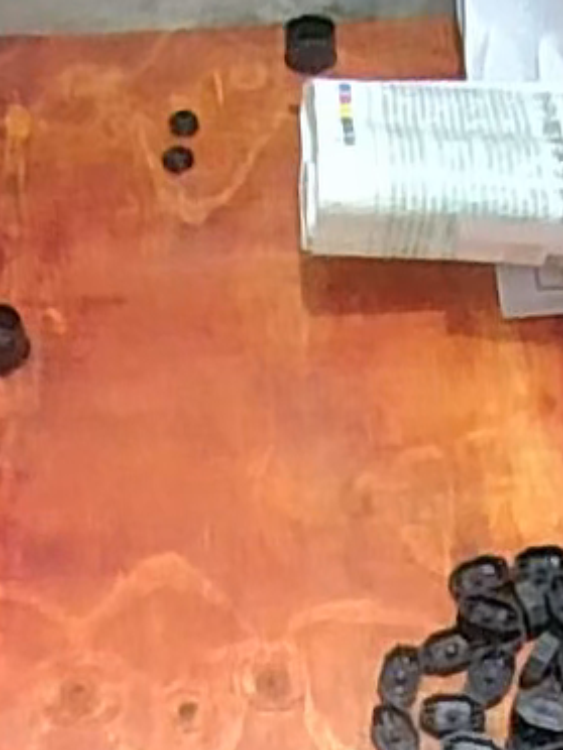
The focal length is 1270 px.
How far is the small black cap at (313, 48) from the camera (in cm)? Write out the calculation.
Edges: (310, 13), (310, 76)
True size ≈ 3.1 cm
Apparent size = 76 − 13 = 63 px
Depth = focal length × true size / apparent size = 1270 × 3.1 / 63 = 62.5 cm
